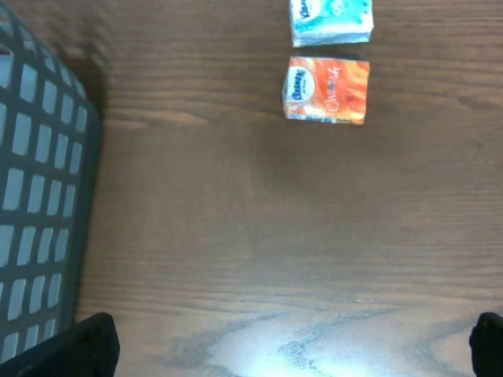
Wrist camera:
If this image were projected onto a see-through screen, is the teal pack at column 329, row 22 on the right or left for viewers on the projector's side?
(1) left (2) right
(2)
Cropping slivers off the image's lower edge, which object is lost sooner, the orange pack at column 326, row 80 or the teal pack at column 329, row 22?
(1) the teal pack (2) the orange pack
(2)
Facing the same way as the lens, would the teal pack at column 329, row 22 be off to your right or left?
(1) right (2) left
(1)
